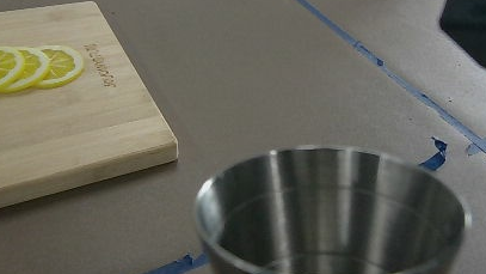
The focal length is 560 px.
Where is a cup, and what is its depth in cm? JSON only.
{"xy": [332, 244], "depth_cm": 17.4}
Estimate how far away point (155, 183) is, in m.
0.390
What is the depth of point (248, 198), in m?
0.166
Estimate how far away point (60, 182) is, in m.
0.368
